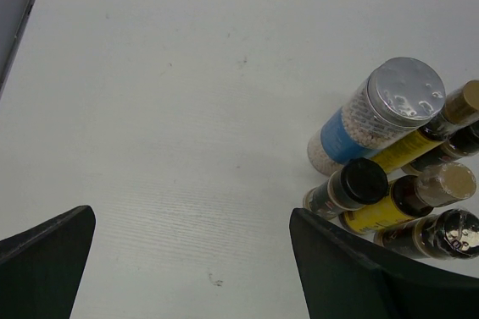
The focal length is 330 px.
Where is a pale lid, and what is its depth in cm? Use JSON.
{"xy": [446, 184], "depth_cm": 22.5}
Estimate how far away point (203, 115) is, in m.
0.394
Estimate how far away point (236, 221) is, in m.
0.359
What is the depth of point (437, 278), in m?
0.068
